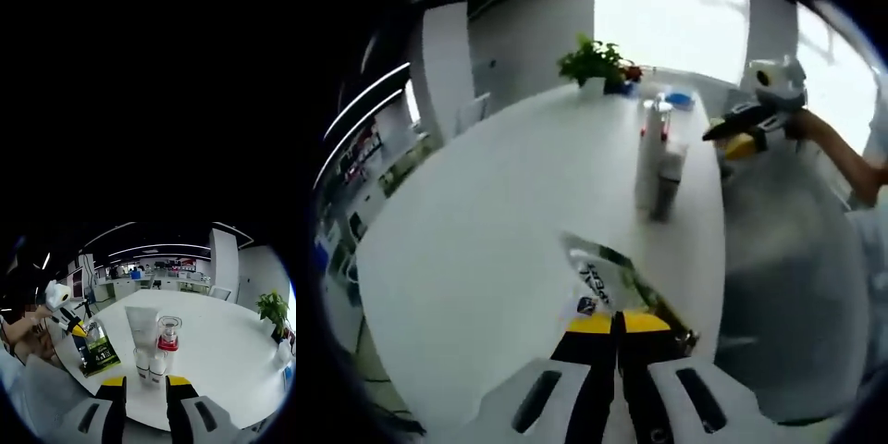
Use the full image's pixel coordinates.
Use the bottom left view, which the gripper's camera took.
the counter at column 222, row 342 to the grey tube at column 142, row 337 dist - 35 cm
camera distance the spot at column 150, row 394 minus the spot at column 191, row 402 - 15 cm
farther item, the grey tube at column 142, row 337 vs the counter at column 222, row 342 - the counter
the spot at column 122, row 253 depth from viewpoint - 392 cm
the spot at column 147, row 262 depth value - 440 cm
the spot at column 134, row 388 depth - 22 cm
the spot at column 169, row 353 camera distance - 17 cm
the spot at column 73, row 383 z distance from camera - 22 cm
